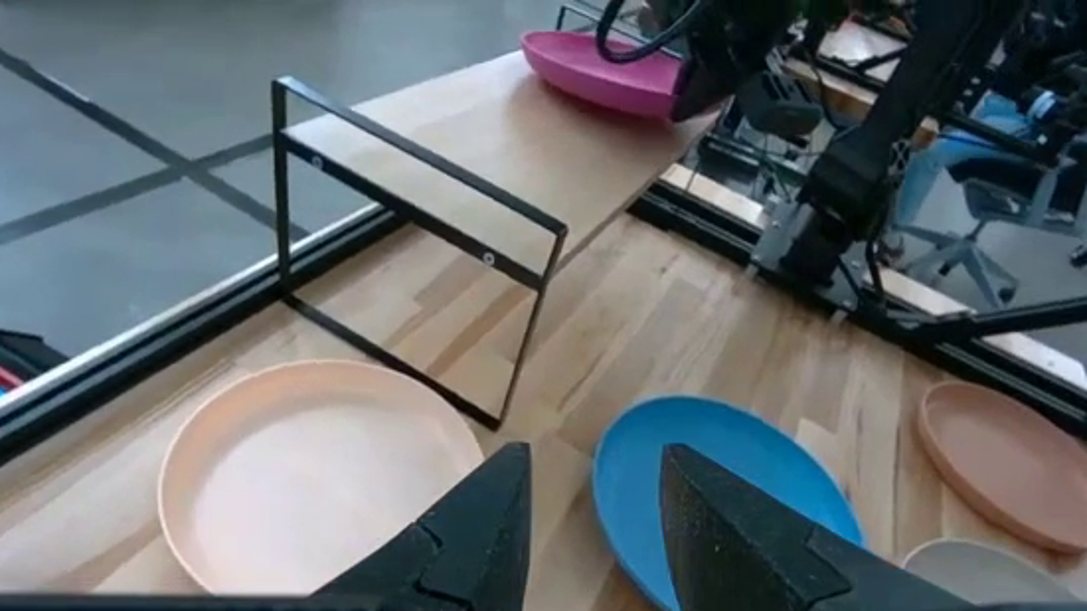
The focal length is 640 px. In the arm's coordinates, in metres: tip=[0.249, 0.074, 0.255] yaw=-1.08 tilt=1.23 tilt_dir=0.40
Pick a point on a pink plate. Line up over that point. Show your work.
Pink plate: at (315, 475)
Where the gripper would land: below the image
Error right in the image ≈ -0.093 m
Error up in the image ≈ 0.187 m
Image right, in the arm's axes = (cos(yaw), sin(yaw)) = (cos(-1.08), sin(-1.08)) = (0.471, -0.882)
Image up, in the arm's axes = (-sin(yaw), cos(yaw)) = (0.882, 0.471)
Move = error right * image right + error up * image up = -0.093 * (0.471, -0.882) + 0.187 * (0.882, 0.471) = (0.121, 0.170) m
New position = tip + move = (0.249, 0.074) + (0.121, 0.170) = (0.370, 0.244) m
Distance to move = sqrt(0.121^2 + 0.170^2) = 0.209 m
Lined up before moving (within 0.02 m)? 0.209 >= 0.02, so no
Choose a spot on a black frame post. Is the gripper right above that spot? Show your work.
Black frame post: at (427, 216)
Where the gripper would land: below the image
Error right in the image ≈ -0.054 m
Error up in the image ≈ 0.276 m
Image right, in the arm's axes = (cos(yaw), sin(yaw)) = (cos(-1.08), sin(-1.08)) = (0.471, -0.882)
Image up, in the arm's axes = (-sin(yaw), cos(yaw)) = (0.882, 0.471)
Move = error right * image right + error up * image up = -0.054 * (0.471, -0.882) + 0.276 * (0.882, 0.471) = (0.218, 0.178) m
New position = tip + move = (0.249, 0.074) + (0.218, 0.178) = (0.467, 0.252) m
Distance to move = sqrt(0.218^2 + 0.178^2) = 0.281 m
Lined up (within 0.02 m)? 0.281 >= 0.02, so no
